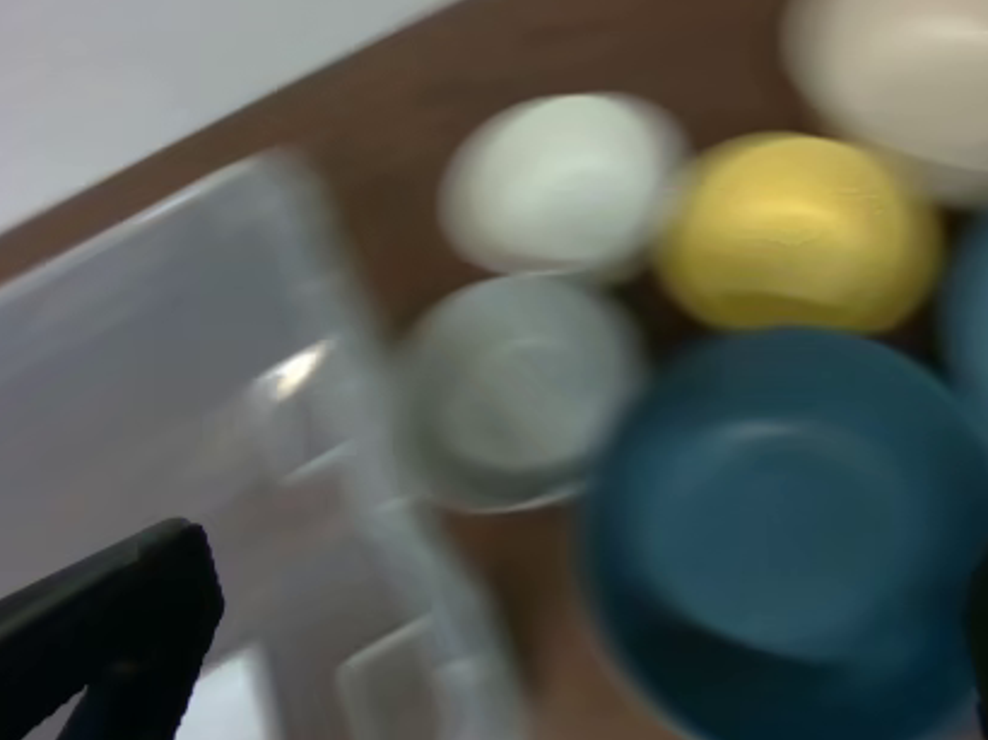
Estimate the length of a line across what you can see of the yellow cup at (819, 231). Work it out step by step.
Real span ≈ 14.0 cm
Edge pixels: (669, 227), (942, 236)
Apparent span = sqrt((942 - 669)^2 + (236 - 227)^2) = 273 px
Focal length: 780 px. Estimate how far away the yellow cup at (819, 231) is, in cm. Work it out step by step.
Depth = focal length * real span / apparent span = 780 * 14.0 / 273 = 40.0 cm
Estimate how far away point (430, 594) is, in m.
0.375
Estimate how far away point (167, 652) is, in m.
0.086
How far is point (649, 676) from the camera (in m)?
0.312
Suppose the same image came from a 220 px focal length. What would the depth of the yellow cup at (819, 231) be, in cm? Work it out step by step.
Depth = focal length * real span / apparent span = 220 * 14.0 / 273 = 11.3 cm
